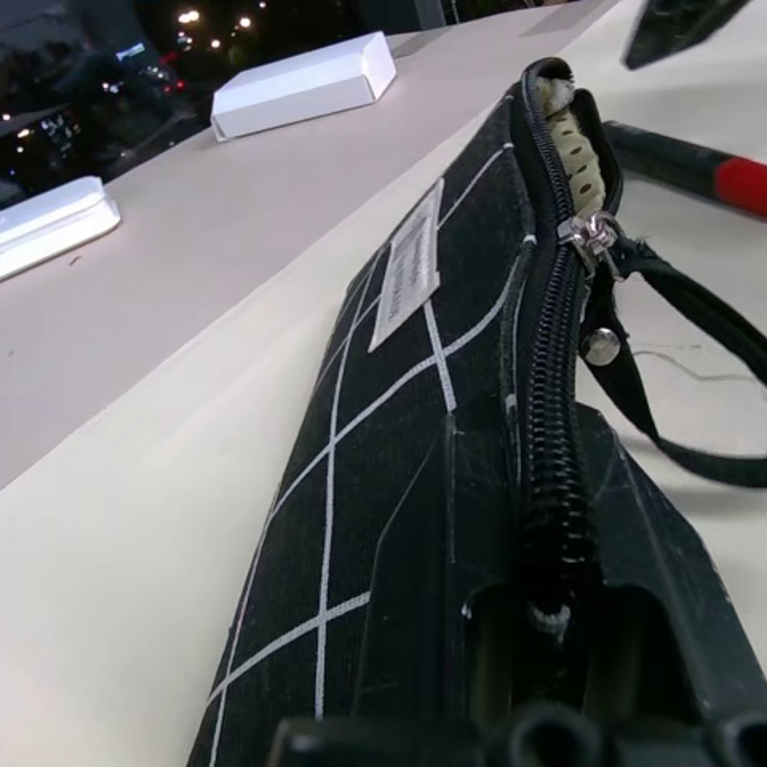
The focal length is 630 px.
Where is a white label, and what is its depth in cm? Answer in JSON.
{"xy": [409, 278], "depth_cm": 16.9}
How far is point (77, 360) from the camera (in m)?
0.320
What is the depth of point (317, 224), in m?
0.370
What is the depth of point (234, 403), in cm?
25.1
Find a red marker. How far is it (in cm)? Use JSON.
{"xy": [764, 190], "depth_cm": 23.9}
